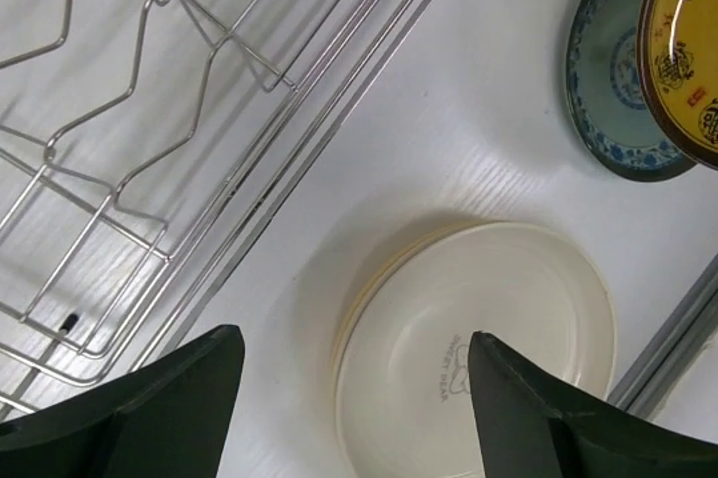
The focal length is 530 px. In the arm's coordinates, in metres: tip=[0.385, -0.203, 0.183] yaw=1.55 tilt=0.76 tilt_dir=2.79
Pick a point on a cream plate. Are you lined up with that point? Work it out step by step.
Cream plate: at (516, 282)
Going straight down, the gripper lands at: (278, 262)
Gap right in the picture ≈ 0.151 m
Gap up in the picture ≈ -0.016 m
Picture right, in the arm's axes = (cos(yaw), sin(yaw)) = (cos(1.55), sin(1.55)) = (0.021, 1.000)
Picture up, in the arm's axes = (-sin(yaw), cos(yaw)) = (-1.000, 0.021)
Move = gap right · picture right + gap up · picture up = 0.151 · (0.021, 1.000) + (-0.016) · (-1.000, 0.021) = (0.019, 0.151) m
Target = tip + move = (0.385, -0.203) + (0.019, 0.151) = (0.404, -0.052) m
Distance to move = √(0.019² + 0.151²) = 0.152 m
Lined up (within 0.02 m)? 0.152 ≥ 0.02, so no
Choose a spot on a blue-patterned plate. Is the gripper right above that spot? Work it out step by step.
Blue-patterned plate: at (617, 127)
Going straight down, the gripper lands at: (278, 262)
Gap right in the picture ≈ 0.231 m
Gap up in the picture ≈ 0.087 m
Picture right, in the arm's axes = (cos(yaw), sin(yaw)) = (cos(1.55), sin(1.55)) = (0.021, 1.000)
Picture up, in the arm's axes = (-sin(yaw), cos(yaw)) = (-1.000, 0.021)
Move = gap right · picture right + gap up · picture up = 0.231 · (0.021, 1.000) + 0.087 · (-1.000, 0.021) = (-0.082, 0.233) m
Target = tip + move = (0.385, -0.203) + (-0.082, 0.233) = (0.303, 0.030) m
Distance to move = √((-0.082)² + 0.233²) = 0.247 m
Lined up (within 0.02 m)? 0.247 ≥ 0.02, so no
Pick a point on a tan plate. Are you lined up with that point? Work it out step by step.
Tan plate: at (717, 57)
Going straight down, the gripper lands at: (278, 262)
Gap right in the picture ≈ 0.217 m
Gap up in the picture ≈ 0.112 m
Picture right, in the arm's axes = (cos(yaw), sin(yaw)) = (cos(1.55), sin(1.55)) = (0.021, 1.000)
Picture up, in the arm's axes = (-sin(yaw), cos(yaw)) = (-1.000, 0.021)
Move = gap right · picture right + gap up · picture up = 0.217 · (0.021, 1.000) + 0.112 · (-1.000, 0.021) = (-0.107, 0.219) m
Target = tip + move = (0.385, -0.203) + (-0.107, 0.219) = (0.278, 0.016) m
Distance to move = √((-0.107)² + 0.219²) = 0.244 m
Lined up (within 0.02 m)? 0.244 ≥ 0.02, so no
